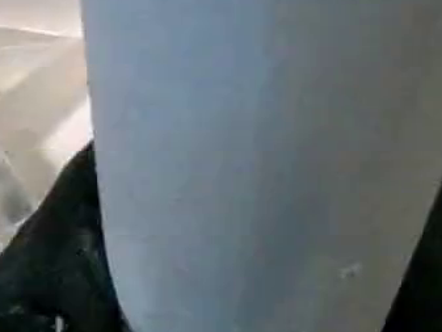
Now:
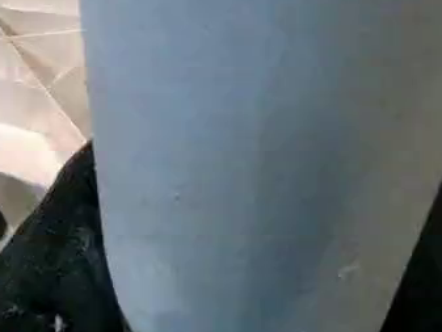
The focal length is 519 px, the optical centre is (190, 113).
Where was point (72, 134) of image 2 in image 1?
[10, 165]
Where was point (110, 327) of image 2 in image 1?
on the gripper
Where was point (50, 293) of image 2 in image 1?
on the gripper
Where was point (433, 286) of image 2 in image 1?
on the gripper
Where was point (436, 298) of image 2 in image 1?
on the gripper
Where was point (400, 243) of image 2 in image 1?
on the gripper
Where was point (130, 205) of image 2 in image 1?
on the gripper
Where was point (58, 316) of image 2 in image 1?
on the gripper
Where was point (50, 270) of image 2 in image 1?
on the gripper
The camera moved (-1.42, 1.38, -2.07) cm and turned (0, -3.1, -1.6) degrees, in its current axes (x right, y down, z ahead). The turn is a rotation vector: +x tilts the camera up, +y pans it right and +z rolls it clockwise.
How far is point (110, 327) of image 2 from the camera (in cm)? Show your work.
Same point in image 1: it moves with the camera, so can't triangulate
Depth by eye ~ 7.1 cm
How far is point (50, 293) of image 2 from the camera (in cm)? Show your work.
Same point in image 1: it moves with the camera, so can't triangulate
Depth by eye ~ 6.3 cm
